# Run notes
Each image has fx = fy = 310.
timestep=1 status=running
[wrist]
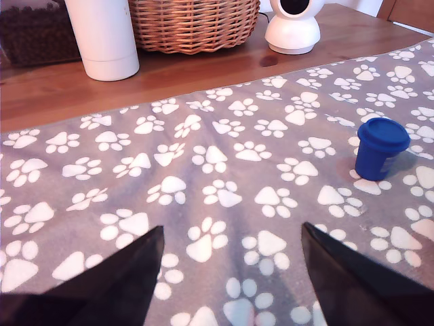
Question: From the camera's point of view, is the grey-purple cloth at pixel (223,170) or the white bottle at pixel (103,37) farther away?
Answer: The white bottle.

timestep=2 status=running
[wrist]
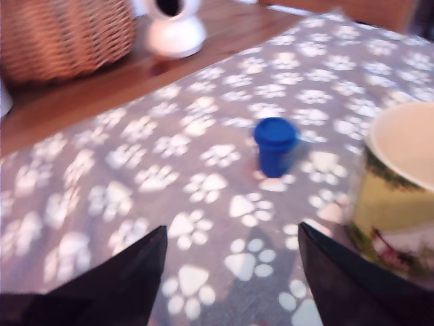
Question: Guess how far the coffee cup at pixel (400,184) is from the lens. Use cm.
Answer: 15.2cm.

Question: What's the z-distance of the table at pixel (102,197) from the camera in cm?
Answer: 25.7cm.

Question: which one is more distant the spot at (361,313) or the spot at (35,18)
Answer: The spot at (35,18).

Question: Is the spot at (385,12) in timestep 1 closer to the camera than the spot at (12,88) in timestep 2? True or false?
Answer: False.

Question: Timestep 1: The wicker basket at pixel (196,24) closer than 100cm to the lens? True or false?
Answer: True.

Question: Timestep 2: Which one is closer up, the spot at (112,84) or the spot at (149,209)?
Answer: The spot at (149,209).

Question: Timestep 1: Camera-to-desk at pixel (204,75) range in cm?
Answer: 41.6cm.

